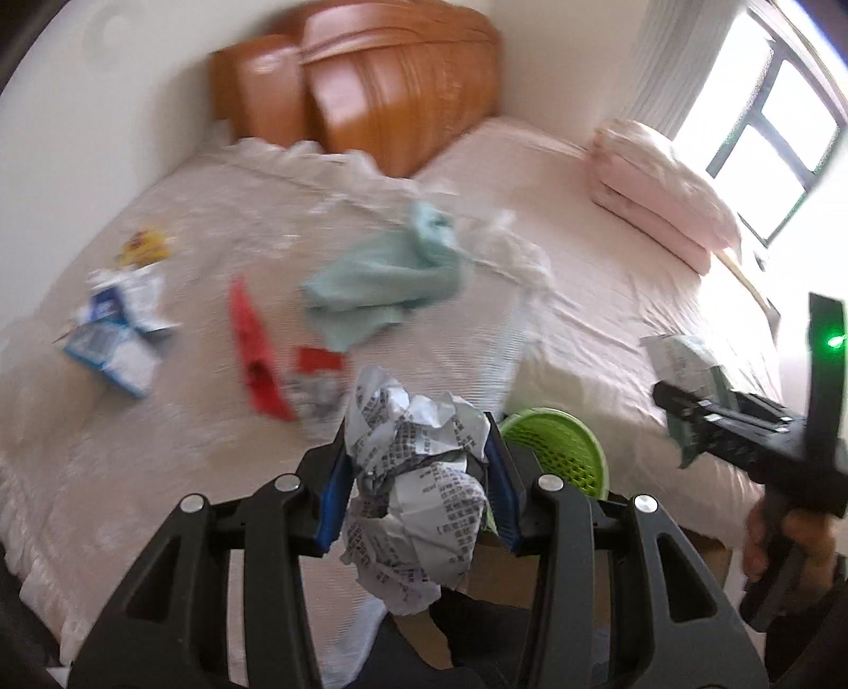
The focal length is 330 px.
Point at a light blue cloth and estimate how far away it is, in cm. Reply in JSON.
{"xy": [404, 268], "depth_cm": 26.7}
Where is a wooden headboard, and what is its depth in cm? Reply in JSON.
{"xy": [390, 80], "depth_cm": 59.1}
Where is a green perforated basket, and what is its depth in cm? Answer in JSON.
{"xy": [566, 448], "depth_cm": 61.3}
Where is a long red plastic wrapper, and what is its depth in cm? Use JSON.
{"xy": [248, 331], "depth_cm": 24.5}
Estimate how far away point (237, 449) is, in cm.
21.1
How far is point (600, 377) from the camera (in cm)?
65.7
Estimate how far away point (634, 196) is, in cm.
93.3
